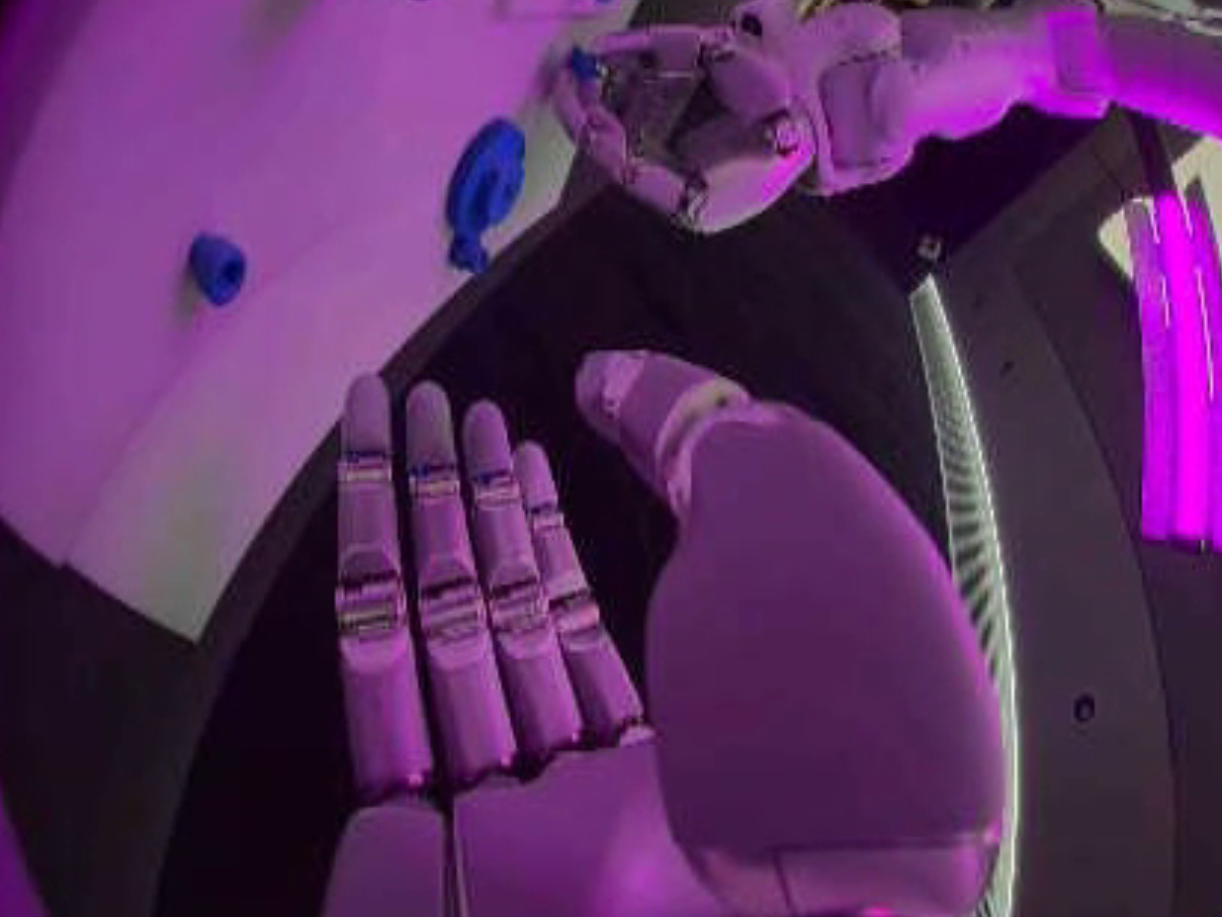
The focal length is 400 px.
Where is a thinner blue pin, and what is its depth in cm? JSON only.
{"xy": [487, 182], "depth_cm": 18.3}
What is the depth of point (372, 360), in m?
0.191
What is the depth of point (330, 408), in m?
0.170
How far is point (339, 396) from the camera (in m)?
0.174
